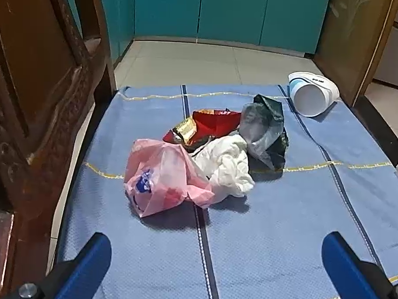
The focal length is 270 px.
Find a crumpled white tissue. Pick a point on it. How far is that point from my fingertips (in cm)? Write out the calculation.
Where the fingertips would meet: at (214, 232), depth ≈ 13.1 cm
Crumpled white tissue: at (229, 164), depth ≈ 23.8 cm
Ahead = object depth − fingertip depth = 23.8 − 13.1 = 10.7 cm
Right of the fingertips ≈ 1.3 cm
Down from the fingertips ≈ -3.3 cm
Straight-line distance = √(ahead² + right² + down²) = √(10.7² + 1.3² + (-3.3)²) = 11.3 cm
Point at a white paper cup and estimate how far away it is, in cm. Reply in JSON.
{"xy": [314, 94], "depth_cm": 36.1}
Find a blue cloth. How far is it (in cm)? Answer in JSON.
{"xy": [270, 228], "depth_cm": 23.9}
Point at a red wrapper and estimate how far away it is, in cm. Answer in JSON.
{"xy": [210, 126], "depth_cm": 27.9}
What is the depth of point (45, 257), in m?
0.134
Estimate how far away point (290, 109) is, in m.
0.393
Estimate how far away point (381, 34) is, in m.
1.036
